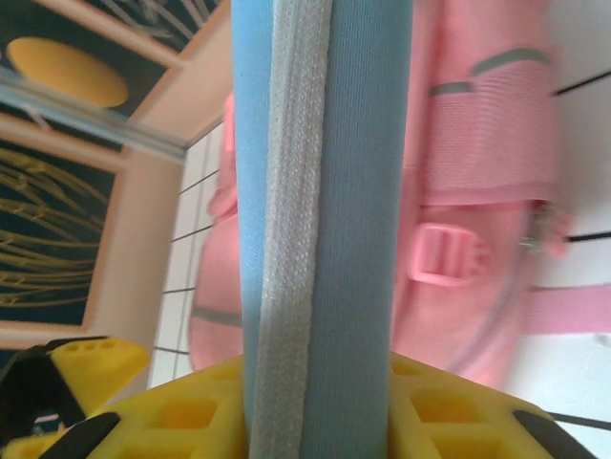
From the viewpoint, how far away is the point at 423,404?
6.9 centimetres

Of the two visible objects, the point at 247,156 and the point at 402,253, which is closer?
the point at 247,156

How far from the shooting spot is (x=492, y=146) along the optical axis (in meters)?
0.209

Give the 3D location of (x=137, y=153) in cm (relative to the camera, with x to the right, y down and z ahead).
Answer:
(-35.9, -17.2, 80.5)

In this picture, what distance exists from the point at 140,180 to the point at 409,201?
71.5 cm

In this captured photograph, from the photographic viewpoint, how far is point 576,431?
202 mm

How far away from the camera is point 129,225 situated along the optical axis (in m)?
0.767

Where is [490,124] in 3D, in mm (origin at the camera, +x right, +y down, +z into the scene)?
(105, -61, 212)

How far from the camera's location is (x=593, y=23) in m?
0.241

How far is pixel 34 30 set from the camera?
1.821ft

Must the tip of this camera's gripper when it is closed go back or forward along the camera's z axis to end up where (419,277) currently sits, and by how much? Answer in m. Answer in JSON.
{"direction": "forward", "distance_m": 0.110}

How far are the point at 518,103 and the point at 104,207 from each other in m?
0.746

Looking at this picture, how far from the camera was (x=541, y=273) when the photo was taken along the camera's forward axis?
23.2cm

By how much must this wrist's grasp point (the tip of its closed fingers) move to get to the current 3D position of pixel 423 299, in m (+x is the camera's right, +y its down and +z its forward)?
(0.063, 0.002, 0.114)

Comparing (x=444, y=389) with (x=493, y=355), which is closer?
(x=444, y=389)

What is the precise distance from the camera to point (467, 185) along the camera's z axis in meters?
0.211

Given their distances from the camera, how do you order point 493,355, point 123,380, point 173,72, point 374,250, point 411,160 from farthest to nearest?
point 173,72, point 123,380, point 411,160, point 493,355, point 374,250

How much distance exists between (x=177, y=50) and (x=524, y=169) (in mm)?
542

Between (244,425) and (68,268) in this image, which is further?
(68,268)

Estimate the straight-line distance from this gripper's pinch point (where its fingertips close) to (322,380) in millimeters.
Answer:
39

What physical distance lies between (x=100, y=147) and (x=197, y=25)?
1.233 feet

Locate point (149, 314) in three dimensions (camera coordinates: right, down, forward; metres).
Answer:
(-0.309, 0.160, 0.746)

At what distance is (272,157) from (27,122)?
0.825 m

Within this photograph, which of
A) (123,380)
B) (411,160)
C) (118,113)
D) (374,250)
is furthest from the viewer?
(118,113)

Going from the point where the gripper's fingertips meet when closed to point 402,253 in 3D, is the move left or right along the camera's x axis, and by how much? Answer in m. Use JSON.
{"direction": "right", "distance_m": 0.053}

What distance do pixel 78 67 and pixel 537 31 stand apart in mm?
672

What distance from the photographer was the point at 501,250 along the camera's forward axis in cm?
19.6
